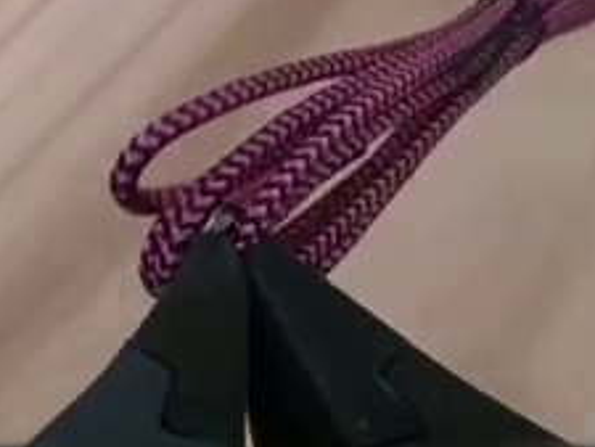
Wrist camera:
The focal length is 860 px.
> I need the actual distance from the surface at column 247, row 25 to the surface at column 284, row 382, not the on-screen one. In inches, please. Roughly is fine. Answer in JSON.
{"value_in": 11}
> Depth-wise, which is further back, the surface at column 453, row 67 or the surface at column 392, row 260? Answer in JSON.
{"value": "surface at column 392, row 260"}
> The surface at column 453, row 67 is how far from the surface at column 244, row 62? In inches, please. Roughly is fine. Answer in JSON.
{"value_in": 7}
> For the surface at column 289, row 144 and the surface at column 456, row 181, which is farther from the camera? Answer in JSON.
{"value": "surface at column 456, row 181"}
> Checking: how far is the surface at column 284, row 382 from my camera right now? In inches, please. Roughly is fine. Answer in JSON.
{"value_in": 3}
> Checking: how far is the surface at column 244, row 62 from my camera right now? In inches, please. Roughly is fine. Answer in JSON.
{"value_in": 13}
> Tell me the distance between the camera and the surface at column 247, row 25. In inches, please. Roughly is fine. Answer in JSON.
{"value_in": 13}
